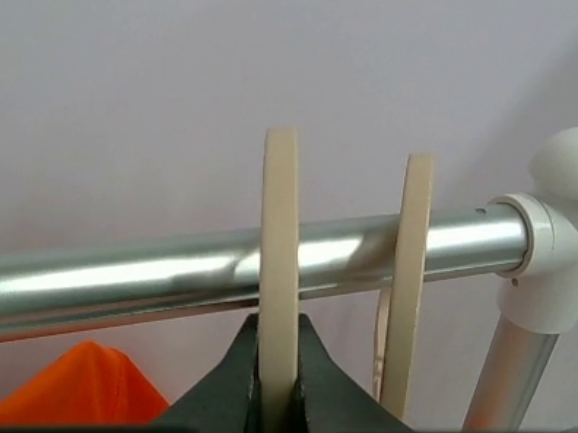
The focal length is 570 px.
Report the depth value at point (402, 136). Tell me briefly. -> Point (402, 136) sits about 42.5 centimetres away.
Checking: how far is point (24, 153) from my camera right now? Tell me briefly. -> Maybe 32.6 centimetres.
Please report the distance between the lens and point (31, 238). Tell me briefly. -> 35.0 centimetres or so.
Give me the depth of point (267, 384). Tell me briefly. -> Approximately 9.9 centimetres.
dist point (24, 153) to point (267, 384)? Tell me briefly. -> Approximately 27.8 centimetres.
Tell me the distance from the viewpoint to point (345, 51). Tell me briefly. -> Around 37.6 centimetres.
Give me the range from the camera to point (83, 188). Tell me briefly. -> 34.9 centimetres, roughly.
